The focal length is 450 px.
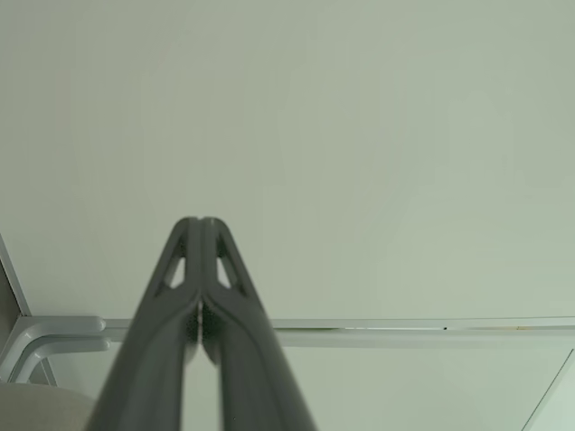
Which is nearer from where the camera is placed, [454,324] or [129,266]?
[129,266]

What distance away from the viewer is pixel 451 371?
1.050 metres

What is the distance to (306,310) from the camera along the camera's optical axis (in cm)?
91.4

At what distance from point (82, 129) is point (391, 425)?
0.995m

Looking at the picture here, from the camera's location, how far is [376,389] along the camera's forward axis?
1072 mm

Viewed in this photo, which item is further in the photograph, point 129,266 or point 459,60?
point 129,266

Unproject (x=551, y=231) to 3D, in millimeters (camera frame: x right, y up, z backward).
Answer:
(432, -26, -836)

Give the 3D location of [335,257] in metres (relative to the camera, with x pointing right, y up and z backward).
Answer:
(0.084, -0.074, -0.836)

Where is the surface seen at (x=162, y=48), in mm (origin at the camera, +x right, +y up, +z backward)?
(-169, 232, -585)

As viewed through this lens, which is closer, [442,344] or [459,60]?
[459,60]

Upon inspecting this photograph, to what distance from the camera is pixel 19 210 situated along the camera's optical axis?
2.303 feet

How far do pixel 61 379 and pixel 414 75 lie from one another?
0.982 metres

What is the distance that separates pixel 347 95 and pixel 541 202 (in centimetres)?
37.3

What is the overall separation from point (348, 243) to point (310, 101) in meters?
0.278

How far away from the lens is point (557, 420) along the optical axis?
116.7cm

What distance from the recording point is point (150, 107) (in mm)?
631

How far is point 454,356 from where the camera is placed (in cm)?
101.9

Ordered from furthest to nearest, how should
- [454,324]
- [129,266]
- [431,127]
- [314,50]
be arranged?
1. [454,324]
2. [129,266]
3. [431,127]
4. [314,50]

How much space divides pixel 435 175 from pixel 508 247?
21.2 centimetres

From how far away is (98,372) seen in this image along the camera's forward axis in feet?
3.218

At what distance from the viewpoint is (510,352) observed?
102.3 centimetres

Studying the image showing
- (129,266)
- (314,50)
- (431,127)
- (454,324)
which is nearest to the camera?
(314,50)

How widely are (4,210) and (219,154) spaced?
398 mm
